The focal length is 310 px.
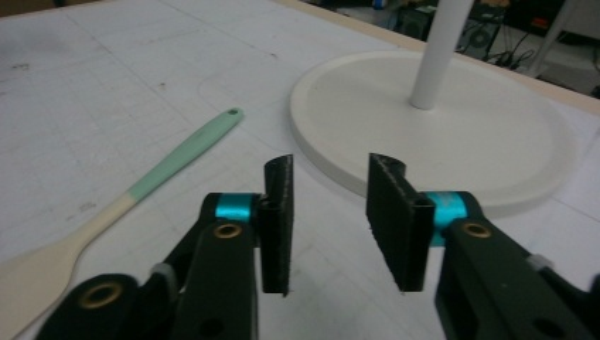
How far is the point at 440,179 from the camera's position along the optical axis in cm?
18.0

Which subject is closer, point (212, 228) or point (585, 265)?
point (212, 228)

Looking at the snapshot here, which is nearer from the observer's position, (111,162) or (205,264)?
(205,264)

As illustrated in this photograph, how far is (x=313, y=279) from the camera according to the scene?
0.480 ft

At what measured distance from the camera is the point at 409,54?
30.9cm

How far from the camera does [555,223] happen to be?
172 millimetres

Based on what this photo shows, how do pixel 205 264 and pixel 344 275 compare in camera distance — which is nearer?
pixel 205 264

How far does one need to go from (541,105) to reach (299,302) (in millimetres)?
243

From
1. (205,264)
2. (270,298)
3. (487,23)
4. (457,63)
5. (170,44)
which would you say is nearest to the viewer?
(205,264)

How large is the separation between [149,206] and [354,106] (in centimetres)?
15.9

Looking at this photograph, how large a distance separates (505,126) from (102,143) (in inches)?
11.40

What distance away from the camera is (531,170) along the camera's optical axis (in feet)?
0.609

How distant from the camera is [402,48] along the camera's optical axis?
0.348m

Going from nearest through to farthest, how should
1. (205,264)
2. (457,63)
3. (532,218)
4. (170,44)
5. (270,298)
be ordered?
(205,264)
(270,298)
(532,218)
(457,63)
(170,44)

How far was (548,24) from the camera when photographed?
6.906 feet

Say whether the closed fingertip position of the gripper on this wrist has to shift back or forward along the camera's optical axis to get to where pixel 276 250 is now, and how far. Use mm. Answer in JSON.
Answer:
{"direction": "back", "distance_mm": 36}

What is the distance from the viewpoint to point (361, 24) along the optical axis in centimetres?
44.7

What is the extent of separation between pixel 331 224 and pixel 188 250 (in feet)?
0.356

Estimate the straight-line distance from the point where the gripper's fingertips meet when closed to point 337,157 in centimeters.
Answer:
8.3

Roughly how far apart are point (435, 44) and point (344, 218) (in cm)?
13.4

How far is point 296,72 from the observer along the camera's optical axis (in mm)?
303

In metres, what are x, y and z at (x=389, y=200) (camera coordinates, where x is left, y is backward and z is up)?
(-0.025, -0.087, -0.009)

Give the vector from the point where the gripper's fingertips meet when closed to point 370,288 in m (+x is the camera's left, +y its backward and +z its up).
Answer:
(-0.024, -0.031, -0.049)

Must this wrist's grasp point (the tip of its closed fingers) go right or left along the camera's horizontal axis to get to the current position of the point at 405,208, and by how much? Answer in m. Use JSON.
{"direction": "right", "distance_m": 0.017}

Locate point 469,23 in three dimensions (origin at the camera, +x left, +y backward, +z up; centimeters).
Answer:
(-78.0, -140.5, 67.3)

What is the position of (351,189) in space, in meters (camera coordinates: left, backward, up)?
(-0.032, -0.187, -0.012)

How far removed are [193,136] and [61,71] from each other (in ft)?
0.643
